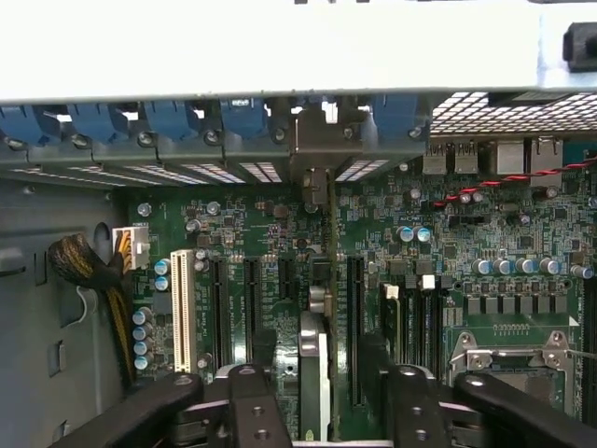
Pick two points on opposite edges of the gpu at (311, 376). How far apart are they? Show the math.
True span ≈ 1.2 cm
Opposite edges: (298, 376), (327, 376)
Apparent span = 327 - 298 = 29 px
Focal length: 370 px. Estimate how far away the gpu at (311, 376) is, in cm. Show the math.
Distance from the camera = focal length · true span / apparent span = 370 · 1.2 / 29 = 15.3 cm
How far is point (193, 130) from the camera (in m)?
0.103
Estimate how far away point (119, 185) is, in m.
0.201
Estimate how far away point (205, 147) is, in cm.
11.1
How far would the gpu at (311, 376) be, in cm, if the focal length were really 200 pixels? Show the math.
Distance from the camera = focal length · true span / apparent span = 200 · 1.2 / 29 = 8.3 cm
